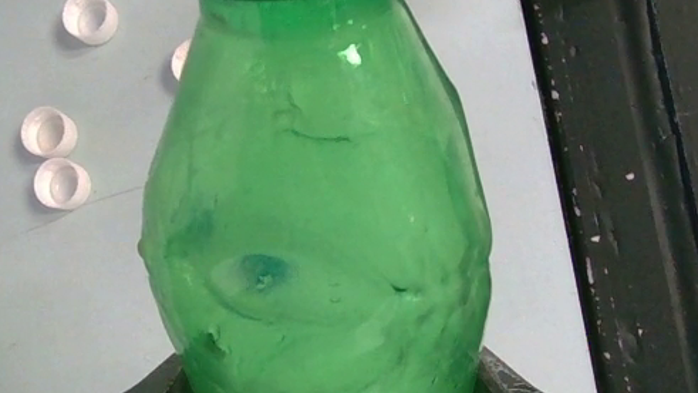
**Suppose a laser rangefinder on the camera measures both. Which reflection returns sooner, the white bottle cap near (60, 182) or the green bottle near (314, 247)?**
The green bottle

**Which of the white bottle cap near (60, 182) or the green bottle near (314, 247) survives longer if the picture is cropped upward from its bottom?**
The white bottle cap

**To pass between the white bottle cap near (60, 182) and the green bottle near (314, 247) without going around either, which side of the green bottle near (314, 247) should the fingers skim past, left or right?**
Left

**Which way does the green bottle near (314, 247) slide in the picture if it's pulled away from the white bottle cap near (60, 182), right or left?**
Right

